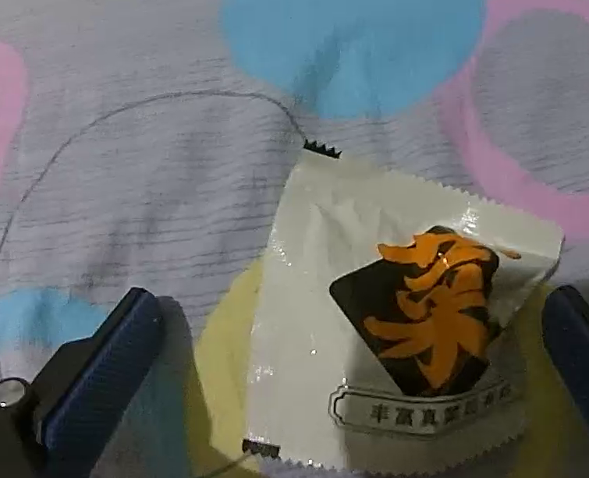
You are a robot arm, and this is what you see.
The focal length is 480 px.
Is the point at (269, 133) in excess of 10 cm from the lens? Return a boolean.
True
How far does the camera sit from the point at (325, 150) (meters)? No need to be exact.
0.13 m.
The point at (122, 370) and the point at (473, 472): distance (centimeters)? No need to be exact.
8 cm.
